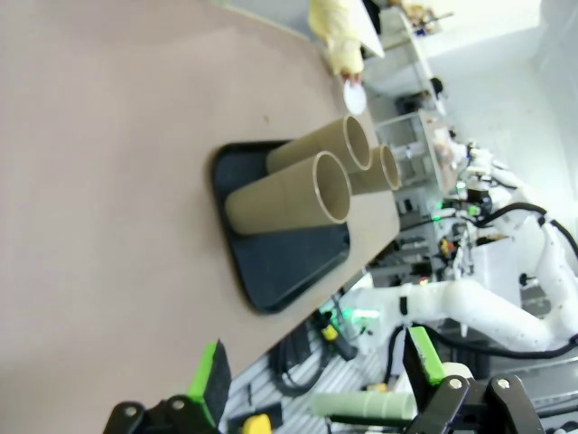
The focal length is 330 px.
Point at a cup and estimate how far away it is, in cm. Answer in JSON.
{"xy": [305, 194], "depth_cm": 35.6}
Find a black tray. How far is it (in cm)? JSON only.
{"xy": [277, 264], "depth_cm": 51.8}
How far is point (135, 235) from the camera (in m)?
0.336
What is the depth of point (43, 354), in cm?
22.7
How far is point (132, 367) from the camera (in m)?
0.299
